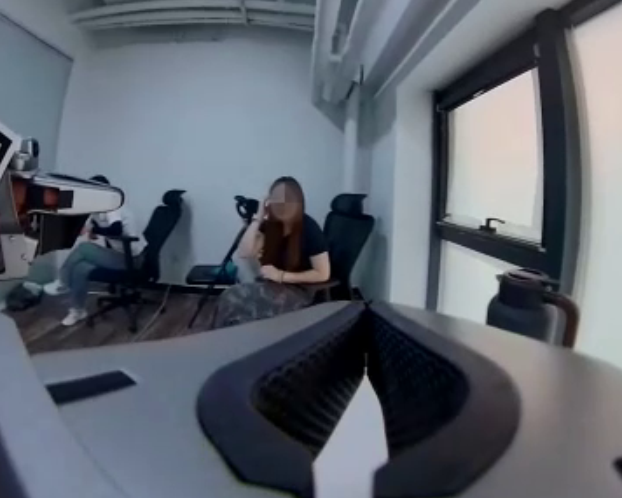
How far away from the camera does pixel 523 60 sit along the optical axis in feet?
1.997

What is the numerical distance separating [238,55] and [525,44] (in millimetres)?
2551

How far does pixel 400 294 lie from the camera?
65.44 inches

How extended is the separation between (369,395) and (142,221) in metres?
2.719

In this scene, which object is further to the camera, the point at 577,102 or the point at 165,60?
the point at 165,60

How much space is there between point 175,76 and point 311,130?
151.1 cm

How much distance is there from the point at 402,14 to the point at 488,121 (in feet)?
2.292

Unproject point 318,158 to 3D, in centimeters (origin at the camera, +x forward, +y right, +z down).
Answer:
(247.8, 5.8, -87.7)

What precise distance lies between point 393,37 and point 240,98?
66.59 inches

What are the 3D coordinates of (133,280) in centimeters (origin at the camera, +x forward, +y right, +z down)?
(211.0, -145.1, 31.5)

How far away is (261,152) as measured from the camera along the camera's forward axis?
2.430 m

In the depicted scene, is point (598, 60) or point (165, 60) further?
point (165, 60)

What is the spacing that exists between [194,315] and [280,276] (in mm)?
1291

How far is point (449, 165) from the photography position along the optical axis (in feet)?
4.514

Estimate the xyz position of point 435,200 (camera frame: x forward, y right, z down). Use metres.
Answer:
(1.489, 0.769, -0.280)

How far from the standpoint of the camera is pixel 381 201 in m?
1.814

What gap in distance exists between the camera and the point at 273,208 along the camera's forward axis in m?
1.434

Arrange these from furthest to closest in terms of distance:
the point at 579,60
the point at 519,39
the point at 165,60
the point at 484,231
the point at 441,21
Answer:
the point at 165,60 > the point at 484,231 > the point at 441,21 > the point at 519,39 > the point at 579,60

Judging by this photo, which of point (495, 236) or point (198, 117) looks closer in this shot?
point (495, 236)

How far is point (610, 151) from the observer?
16.49 inches

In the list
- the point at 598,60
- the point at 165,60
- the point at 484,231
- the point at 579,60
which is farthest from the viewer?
the point at 165,60

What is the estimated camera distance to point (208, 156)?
2403 mm

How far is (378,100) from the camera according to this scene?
6.073 feet
